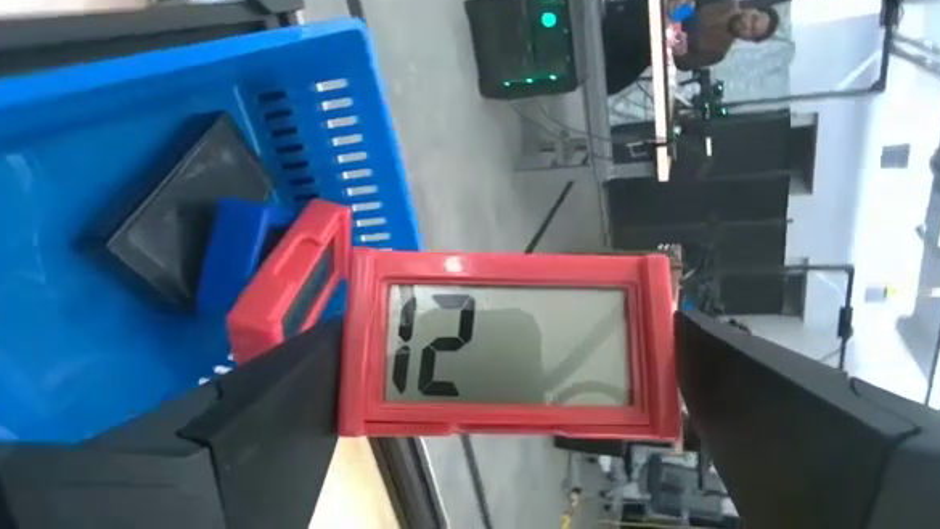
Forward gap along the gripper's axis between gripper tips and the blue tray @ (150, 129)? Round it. The blue tray @ (150, 129): 8 cm.
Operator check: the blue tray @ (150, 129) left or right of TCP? Left, no doubt.
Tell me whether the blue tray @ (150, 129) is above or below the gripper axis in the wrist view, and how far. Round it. Go 3 cm up.
